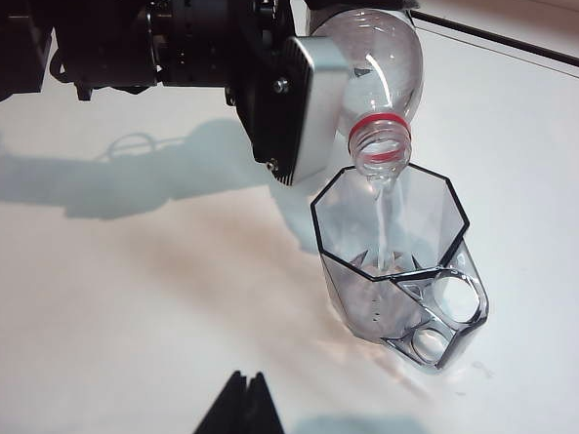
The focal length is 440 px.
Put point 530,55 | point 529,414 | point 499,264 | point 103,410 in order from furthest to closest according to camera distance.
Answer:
point 530,55 > point 499,264 > point 103,410 > point 529,414

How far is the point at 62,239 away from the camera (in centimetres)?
39.2

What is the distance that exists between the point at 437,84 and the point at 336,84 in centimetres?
29.9

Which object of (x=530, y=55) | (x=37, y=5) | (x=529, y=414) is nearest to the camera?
(x=37, y=5)

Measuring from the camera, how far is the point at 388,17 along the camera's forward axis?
0.219 metres

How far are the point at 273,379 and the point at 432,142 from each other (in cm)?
24.7

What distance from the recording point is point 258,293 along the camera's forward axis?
33.2cm

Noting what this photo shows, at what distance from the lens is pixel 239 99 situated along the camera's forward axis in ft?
0.762

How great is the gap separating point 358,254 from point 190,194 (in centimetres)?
16.9

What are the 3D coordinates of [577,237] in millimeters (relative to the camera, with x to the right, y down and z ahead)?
(210, 15, 323)

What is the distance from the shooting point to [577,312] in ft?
0.954

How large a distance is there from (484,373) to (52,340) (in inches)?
11.94

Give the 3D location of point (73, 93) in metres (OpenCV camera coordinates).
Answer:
(-0.253, -0.146, 0.526)

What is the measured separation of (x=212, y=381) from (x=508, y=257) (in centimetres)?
22.6

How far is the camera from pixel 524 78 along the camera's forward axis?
17.07 inches

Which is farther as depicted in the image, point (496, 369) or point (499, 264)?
point (499, 264)

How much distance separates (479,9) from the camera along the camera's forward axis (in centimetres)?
51.4

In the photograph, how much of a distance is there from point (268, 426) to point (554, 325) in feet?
0.898

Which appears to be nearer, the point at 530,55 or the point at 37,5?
the point at 37,5

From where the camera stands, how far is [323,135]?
0.675ft

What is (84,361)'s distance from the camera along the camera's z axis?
12.57 inches

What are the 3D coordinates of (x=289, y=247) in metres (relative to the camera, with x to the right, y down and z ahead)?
(0.000, 0.024, 0.353)

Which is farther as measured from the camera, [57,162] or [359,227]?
[57,162]
